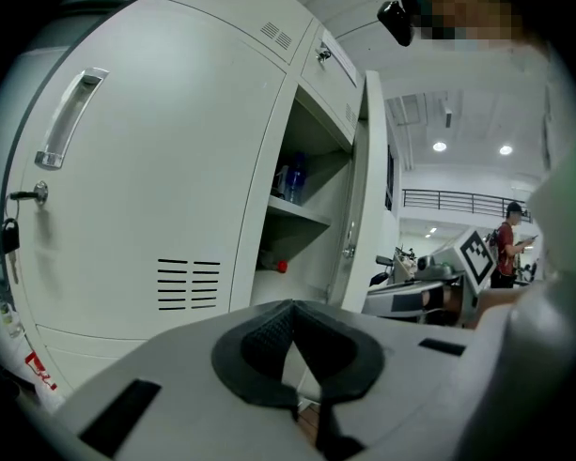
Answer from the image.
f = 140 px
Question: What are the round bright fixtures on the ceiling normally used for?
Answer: They are used to light up the room.

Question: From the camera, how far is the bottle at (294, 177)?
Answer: Roughly 484 mm

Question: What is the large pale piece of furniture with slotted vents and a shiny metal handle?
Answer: It is a storage cabinet.

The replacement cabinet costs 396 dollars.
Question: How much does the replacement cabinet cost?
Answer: The replacement cabinet costs 396 dollars.

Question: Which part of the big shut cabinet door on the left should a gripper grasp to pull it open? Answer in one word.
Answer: Handle

